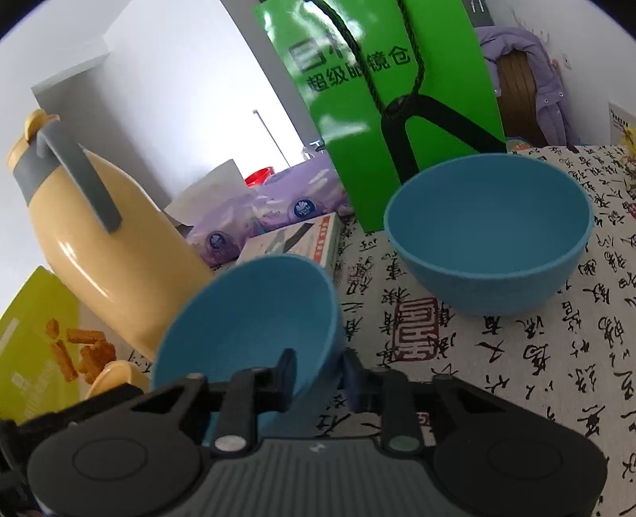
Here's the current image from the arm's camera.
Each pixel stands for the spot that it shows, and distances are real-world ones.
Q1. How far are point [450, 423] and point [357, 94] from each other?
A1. About 25.5 cm

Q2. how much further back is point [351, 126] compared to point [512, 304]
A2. About 9.9 cm

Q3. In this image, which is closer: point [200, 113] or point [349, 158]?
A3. Point [349, 158]

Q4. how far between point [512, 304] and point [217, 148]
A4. About 293.7 cm

